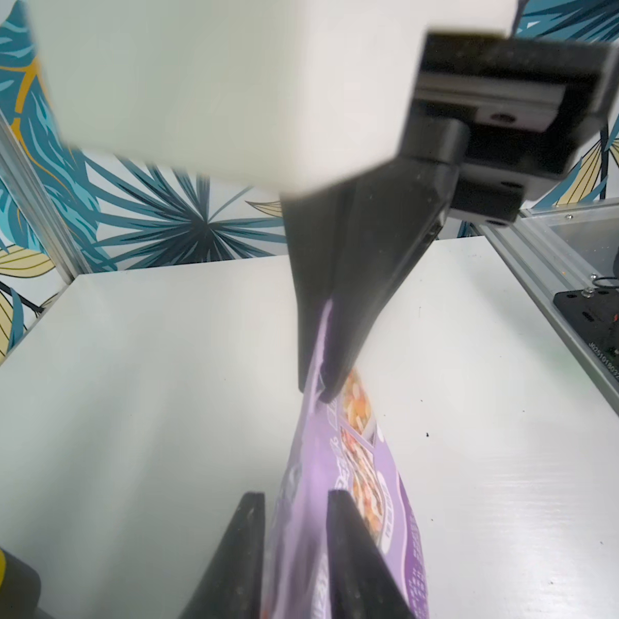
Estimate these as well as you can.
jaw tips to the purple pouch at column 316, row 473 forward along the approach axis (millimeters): 11
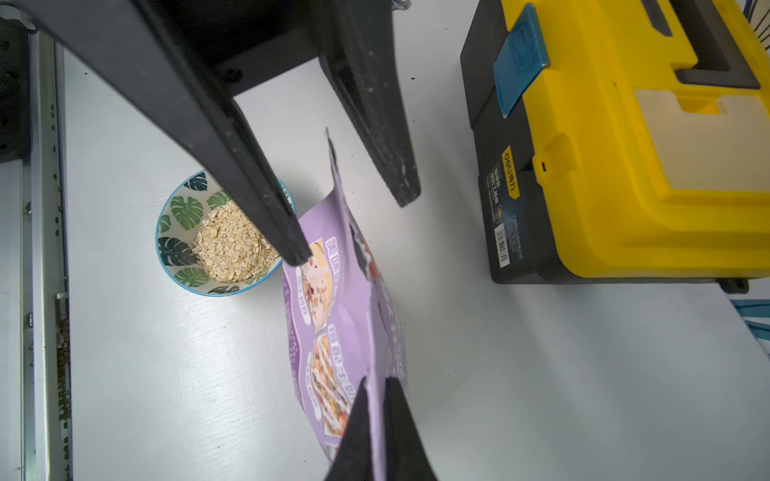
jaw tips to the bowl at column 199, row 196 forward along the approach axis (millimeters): 195
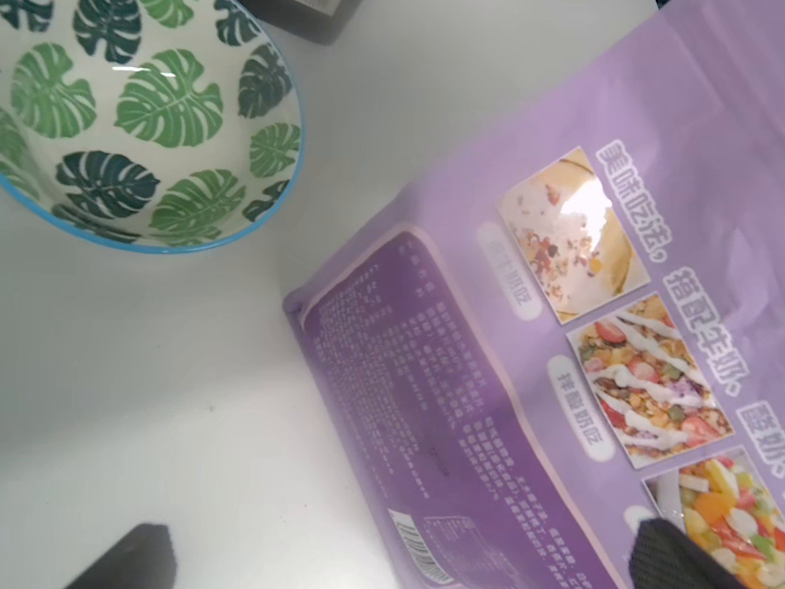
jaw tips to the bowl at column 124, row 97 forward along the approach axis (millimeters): 175
